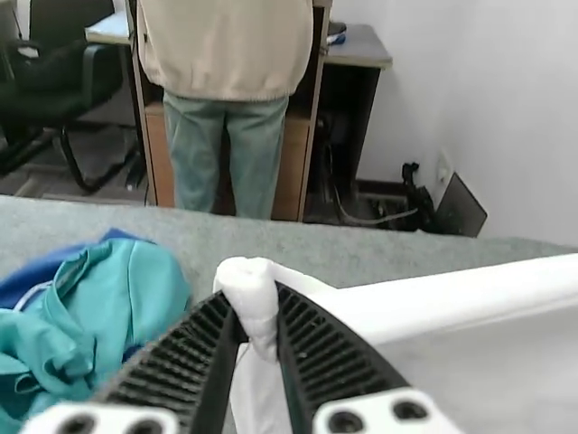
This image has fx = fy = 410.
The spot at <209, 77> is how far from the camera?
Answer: 1.04 m.
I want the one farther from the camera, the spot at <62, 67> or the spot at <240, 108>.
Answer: The spot at <62, 67>.
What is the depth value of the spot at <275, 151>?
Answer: 1.27 m.
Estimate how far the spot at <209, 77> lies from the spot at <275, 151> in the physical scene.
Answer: 0.32 m.
